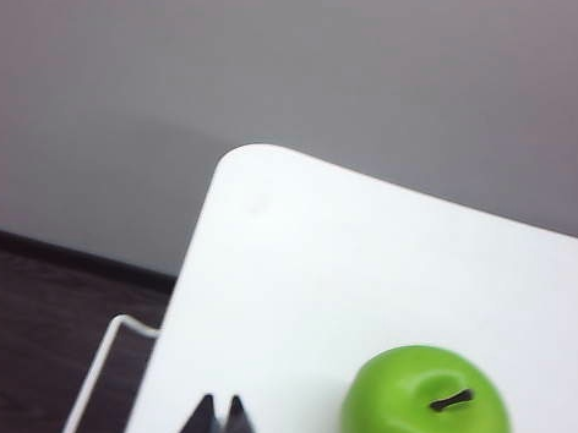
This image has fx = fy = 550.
pixel (484, 422) depth estimate ... 254 millimeters
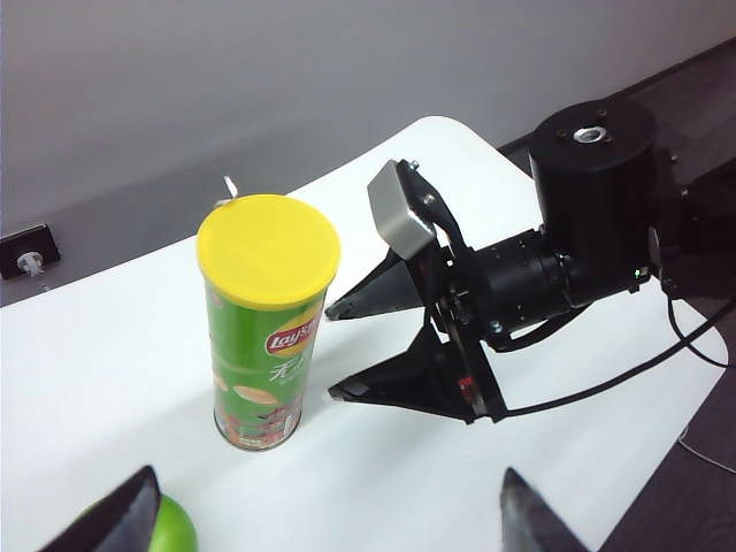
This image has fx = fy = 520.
pixel (424, 409) depth estimate ... 295 millimeters
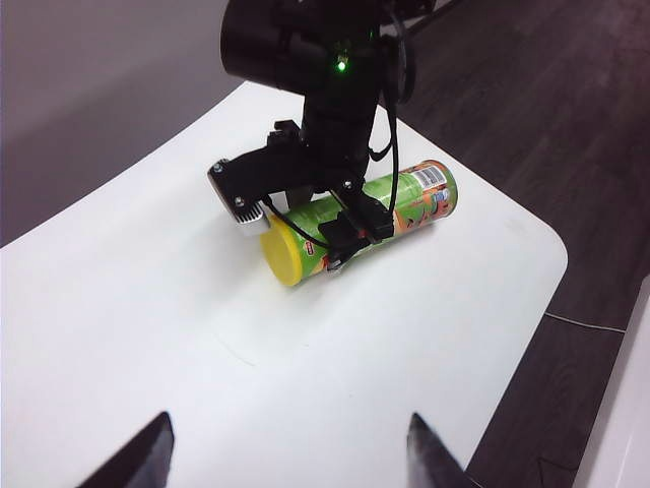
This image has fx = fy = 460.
pixel (564, 341) depth estimate ... 1292 millimeters
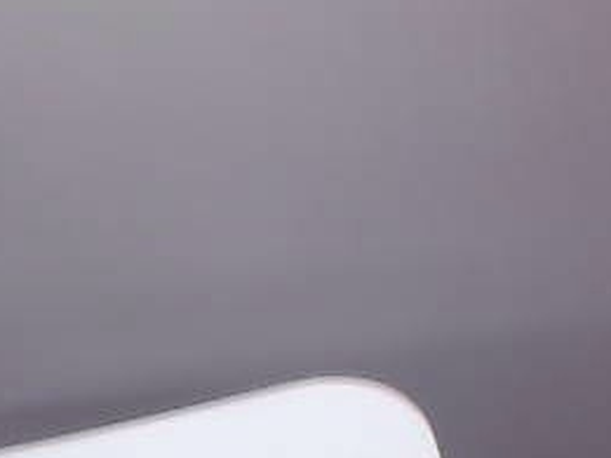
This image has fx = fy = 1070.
pixel (301, 174) depth estimate ... 804 millimeters
